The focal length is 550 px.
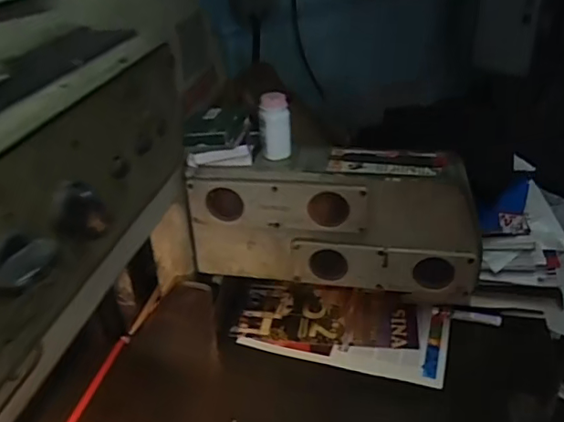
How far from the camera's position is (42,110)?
310 millimetres

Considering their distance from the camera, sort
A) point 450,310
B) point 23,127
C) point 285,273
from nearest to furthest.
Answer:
point 23,127, point 285,273, point 450,310

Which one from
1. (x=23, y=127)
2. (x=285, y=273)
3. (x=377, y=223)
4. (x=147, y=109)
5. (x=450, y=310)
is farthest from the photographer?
(x=450, y=310)

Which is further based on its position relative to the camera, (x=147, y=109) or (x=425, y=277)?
(x=425, y=277)

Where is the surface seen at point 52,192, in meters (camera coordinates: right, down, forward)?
(-0.130, -0.010, 0.313)

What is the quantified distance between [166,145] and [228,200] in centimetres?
26.1

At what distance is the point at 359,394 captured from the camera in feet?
2.44

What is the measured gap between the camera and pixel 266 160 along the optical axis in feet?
2.41

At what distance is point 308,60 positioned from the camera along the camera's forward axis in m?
1.84

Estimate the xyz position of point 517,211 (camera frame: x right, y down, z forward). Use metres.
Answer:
(0.359, 0.000, 0.844)

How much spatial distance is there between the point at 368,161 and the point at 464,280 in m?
0.20

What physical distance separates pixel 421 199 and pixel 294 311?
11.81 inches

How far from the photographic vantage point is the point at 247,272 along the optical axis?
0.79m

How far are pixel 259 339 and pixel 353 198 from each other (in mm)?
278

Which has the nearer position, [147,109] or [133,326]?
[147,109]

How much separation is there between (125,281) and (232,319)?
19.8cm

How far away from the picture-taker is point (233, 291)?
930mm

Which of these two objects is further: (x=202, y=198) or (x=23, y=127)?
(x=202, y=198)

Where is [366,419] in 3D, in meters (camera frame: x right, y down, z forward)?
(0.107, 0.266, 0.704)

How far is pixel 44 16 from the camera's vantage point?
42.7cm

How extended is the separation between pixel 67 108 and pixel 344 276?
1.634 ft

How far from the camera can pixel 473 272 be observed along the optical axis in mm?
709

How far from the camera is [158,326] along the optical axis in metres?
0.79
